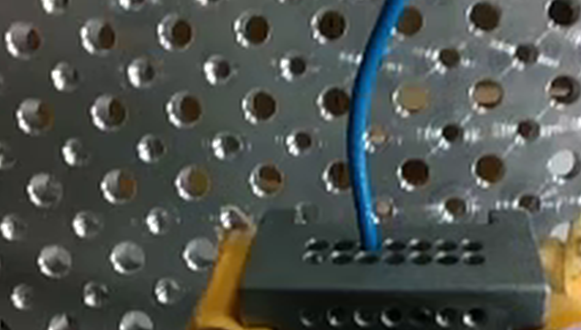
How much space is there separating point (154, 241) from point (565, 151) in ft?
0.376

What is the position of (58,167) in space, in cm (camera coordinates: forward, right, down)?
(23.1, -6.2, 0.1)

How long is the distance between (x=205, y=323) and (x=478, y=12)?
0.415 feet

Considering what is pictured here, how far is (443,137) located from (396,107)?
0.59 inches

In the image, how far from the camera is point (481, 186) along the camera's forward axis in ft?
0.705

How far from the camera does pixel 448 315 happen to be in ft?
0.381

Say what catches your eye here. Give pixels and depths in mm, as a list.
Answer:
- black connector (383, 271): 118 mm

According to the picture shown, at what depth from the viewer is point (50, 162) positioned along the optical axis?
0.231m

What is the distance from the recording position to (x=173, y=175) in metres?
0.227

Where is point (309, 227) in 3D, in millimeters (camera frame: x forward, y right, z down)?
(131, 3, 10)

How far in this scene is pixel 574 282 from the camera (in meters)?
0.120

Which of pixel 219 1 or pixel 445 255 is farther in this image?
pixel 219 1

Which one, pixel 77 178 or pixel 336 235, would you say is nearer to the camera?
pixel 336 235

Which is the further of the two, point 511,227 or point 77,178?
point 77,178

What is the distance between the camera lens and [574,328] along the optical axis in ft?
0.368

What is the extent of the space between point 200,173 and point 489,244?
0.119 metres

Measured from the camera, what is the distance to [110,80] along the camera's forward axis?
0.226m

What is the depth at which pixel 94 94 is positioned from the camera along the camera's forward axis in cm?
22.7
